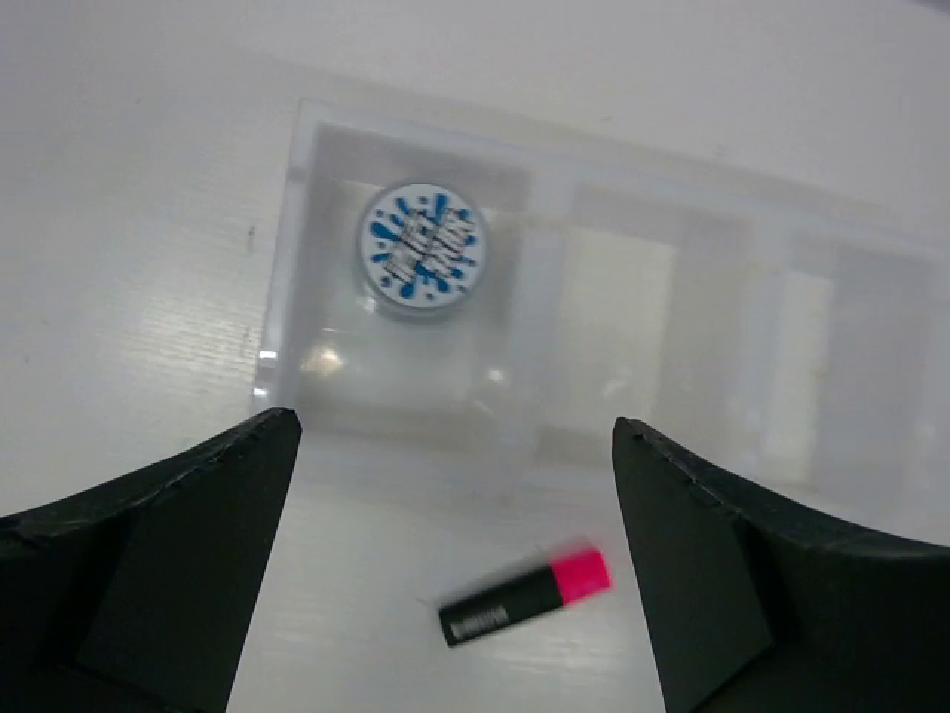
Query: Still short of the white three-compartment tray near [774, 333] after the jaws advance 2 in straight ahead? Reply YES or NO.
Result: YES
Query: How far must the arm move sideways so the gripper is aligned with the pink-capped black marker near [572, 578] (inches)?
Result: 2.5 in right
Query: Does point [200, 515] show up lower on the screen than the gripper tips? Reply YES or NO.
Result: YES
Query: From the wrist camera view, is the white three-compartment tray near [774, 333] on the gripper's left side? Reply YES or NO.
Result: NO
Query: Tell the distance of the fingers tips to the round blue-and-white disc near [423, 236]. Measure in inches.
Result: 5.6 in
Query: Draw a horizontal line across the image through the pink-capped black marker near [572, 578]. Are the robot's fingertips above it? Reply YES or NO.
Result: YES
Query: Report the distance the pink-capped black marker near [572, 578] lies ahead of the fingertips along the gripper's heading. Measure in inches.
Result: 1.5 in
